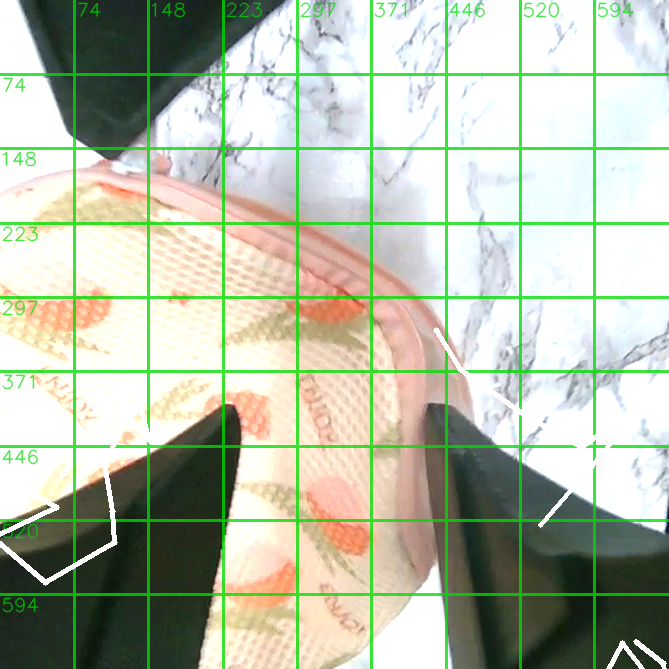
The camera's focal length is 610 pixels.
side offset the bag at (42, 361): left 79 millimetres
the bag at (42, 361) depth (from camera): 163 millimetres
